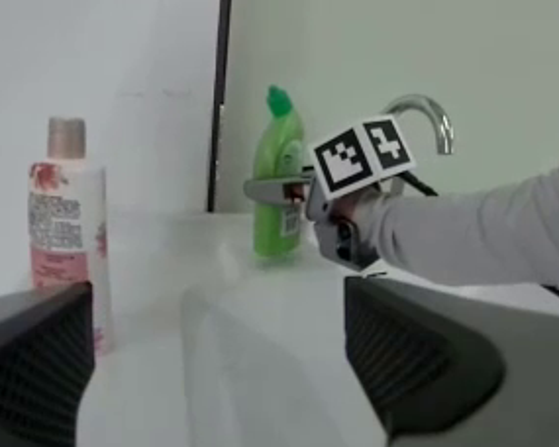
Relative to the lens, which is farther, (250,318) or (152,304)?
(250,318)

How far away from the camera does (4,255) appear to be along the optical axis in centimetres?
40.5

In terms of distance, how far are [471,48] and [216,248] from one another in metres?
0.868

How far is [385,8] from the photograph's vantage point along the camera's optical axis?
0.587 meters

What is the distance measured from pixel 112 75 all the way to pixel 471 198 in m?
0.481

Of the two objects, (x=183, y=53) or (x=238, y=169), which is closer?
(x=183, y=53)

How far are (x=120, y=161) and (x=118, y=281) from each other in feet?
0.604

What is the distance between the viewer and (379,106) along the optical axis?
66.8 cm

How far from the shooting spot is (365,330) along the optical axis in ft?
0.290

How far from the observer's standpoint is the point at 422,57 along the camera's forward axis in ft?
2.165

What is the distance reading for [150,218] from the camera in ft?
1.443

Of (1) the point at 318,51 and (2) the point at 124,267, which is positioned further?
(1) the point at 318,51

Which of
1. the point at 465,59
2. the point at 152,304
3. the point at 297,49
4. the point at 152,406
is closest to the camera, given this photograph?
the point at 152,406

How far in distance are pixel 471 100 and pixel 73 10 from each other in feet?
3.230

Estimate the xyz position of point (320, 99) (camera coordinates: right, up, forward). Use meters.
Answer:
(0.098, 0.269, 0.617)

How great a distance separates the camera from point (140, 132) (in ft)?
1.316

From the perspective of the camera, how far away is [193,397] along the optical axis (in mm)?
264

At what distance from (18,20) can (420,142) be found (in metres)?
0.914

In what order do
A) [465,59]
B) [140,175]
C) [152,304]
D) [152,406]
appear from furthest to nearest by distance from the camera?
[465,59] → [140,175] → [152,304] → [152,406]

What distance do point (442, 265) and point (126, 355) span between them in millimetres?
305

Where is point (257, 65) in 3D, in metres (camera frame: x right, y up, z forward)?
(-0.036, 0.323, 0.550)

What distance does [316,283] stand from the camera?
17.63 inches

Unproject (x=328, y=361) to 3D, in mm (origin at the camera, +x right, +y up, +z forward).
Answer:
(71, -194, 423)
